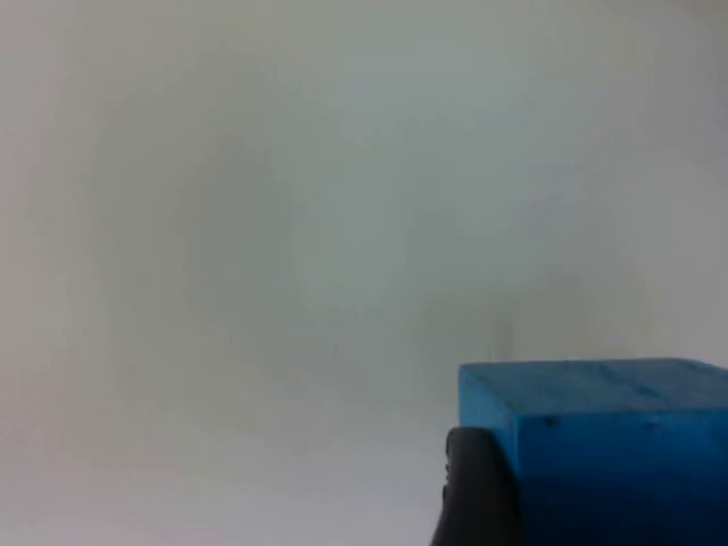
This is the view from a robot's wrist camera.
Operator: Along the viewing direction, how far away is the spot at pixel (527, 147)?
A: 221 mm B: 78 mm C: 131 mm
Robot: A: 221 mm
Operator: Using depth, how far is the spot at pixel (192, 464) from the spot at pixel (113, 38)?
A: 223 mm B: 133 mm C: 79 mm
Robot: B: 133 mm
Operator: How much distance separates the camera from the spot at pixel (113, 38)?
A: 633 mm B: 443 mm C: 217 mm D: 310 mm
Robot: C: 217 mm
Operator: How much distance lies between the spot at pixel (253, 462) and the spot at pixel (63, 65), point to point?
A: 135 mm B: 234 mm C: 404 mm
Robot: A: 135 mm
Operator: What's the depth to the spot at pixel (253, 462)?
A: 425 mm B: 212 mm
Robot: B: 212 mm
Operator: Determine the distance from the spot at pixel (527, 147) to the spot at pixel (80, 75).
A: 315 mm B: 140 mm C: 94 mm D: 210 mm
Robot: B: 140 mm
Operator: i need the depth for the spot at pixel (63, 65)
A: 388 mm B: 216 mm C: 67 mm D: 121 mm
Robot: B: 216 mm
